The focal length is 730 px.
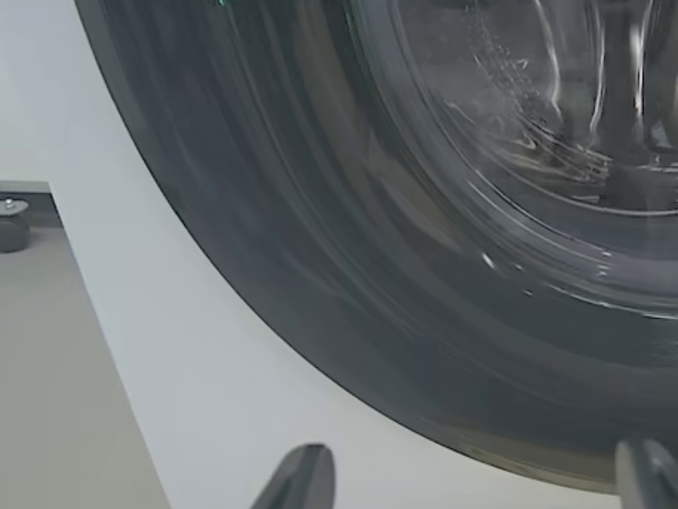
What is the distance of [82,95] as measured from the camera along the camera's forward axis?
0.34 metres

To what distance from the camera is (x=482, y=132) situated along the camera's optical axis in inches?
13.55

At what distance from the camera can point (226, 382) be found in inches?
15.62

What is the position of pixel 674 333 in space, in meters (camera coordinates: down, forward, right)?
(0.035, 0.313, 0.153)

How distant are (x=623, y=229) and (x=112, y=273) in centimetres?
25.2

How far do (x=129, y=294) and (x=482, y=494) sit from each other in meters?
0.22

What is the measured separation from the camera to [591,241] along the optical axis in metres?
0.34

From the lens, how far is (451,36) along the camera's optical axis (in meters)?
0.33

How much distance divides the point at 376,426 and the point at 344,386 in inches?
2.10

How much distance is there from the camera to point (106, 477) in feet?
2.27

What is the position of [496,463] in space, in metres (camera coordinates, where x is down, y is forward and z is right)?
(0.107, 0.353, 0.079)

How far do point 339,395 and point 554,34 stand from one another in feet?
0.68

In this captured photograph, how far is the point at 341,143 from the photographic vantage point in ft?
1.06

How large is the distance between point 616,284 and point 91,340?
710mm

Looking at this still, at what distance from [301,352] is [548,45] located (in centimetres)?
18.0

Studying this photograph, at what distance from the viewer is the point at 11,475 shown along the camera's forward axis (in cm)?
70.6

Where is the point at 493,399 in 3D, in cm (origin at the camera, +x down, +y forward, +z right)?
(6.8, 33.1, 7.2)

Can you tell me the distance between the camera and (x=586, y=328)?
32.2 centimetres
